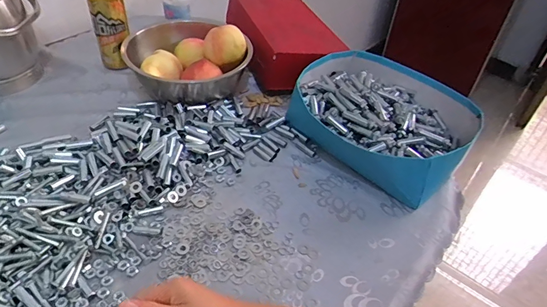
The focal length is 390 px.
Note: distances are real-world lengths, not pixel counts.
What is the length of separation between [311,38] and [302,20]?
9.0 cm

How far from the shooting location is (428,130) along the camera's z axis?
628 millimetres

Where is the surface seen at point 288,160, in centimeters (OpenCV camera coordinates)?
(2.6, 1.2, 65.6)

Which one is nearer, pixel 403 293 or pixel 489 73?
pixel 403 293

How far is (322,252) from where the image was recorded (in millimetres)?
532

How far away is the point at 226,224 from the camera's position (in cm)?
54.7

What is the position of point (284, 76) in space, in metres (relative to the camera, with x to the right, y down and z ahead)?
(0.022, -0.146, 0.732)

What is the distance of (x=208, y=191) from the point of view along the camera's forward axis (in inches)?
23.29

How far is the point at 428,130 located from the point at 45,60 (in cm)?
76.6

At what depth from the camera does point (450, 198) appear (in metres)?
0.625

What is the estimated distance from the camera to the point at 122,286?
46.9cm

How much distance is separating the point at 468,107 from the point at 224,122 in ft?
1.390

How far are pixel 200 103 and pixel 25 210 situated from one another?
32.8 cm

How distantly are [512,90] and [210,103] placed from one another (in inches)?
91.54

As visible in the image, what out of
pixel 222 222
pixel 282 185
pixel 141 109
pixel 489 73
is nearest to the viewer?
pixel 222 222

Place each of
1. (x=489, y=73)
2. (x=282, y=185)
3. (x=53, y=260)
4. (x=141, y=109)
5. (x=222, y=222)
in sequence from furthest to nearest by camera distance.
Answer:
1. (x=489, y=73)
2. (x=141, y=109)
3. (x=282, y=185)
4. (x=222, y=222)
5. (x=53, y=260)

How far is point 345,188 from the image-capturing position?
622mm

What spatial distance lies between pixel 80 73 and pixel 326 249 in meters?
0.609

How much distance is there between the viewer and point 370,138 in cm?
60.1

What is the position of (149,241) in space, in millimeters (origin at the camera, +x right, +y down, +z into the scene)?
(-167, 118, 518)

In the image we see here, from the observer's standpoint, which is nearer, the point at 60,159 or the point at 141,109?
the point at 60,159

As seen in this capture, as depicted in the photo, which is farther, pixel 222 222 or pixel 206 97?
pixel 206 97

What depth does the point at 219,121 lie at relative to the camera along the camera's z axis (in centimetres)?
67.8
